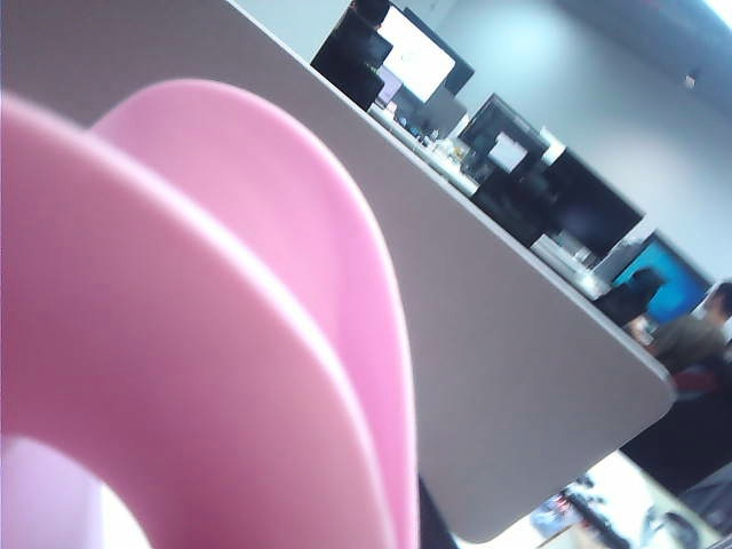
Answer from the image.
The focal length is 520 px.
the spot at column 536, row 105 further than 2 metres from cam
True or false?
true
is the camera less than 9.4 metres away from the spot at column 512, row 50
True or false?
true
I'm trying to tell which is farther from the camera, the spot at column 617, row 470 or the spot at column 539, row 103.
The spot at column 539, row 103.
What is the distance between the camera and the spot at column 631, row 292?
I'd say 3.08 metres.
Straight-line distance, the spot at column 617, row 470 to the spot at column 536, row 105?
About 3.68 metres, straight-line.
What distance separates the spot at column 687, row 141 from the camera?
It's about 3.96 metres away.
The spot at column 443, row 144 is how far from the camera?
I'd estimate 3.49 metres.
